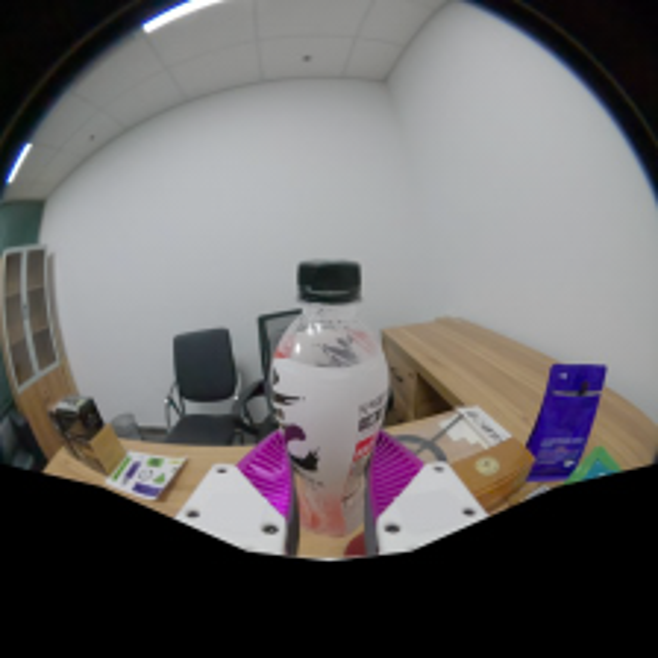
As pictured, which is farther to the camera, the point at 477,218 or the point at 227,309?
the point at 227,309

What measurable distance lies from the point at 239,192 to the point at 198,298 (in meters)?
0.702

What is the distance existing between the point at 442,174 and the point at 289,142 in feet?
3.128

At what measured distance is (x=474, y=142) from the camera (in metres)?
0.765

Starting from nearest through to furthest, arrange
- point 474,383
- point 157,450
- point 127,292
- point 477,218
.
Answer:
point 157,450 < point 474,383 < point 477,218 < point 127,292

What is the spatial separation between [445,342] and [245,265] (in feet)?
3.804

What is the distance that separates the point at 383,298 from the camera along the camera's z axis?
62.14 inches

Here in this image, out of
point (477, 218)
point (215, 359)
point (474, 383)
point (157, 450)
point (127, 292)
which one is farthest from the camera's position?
point (127, 292)

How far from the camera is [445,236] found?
125.9cm

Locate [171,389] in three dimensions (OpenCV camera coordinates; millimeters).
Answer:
(-897, 348, 1234)

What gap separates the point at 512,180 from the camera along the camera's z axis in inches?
25.70

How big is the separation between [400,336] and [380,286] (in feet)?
1.778

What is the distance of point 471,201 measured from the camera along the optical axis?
3.139 feet

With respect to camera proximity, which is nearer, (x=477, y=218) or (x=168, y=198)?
(x=477, y=218)

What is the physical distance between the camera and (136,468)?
1.197 feet

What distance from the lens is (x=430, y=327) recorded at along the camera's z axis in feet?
3.855

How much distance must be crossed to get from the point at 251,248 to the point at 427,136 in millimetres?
1261

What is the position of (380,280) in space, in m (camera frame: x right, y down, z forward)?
(0.315, -0.294, 1.553)

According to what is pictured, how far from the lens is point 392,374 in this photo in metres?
1.131

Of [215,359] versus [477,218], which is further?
[215,359]

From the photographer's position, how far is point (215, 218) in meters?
1.358

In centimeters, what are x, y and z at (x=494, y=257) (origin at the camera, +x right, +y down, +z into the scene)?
(71.0, -30.5, 90.4)

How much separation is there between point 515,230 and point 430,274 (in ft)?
2.567
